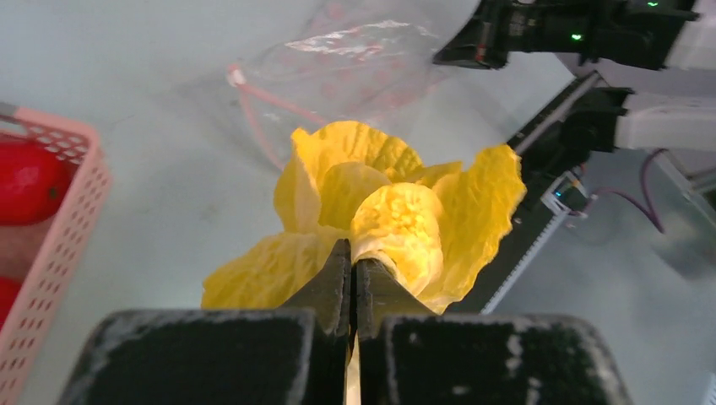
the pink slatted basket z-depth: 29 centimeters
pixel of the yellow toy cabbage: <397, 219>
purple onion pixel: purple onion not found
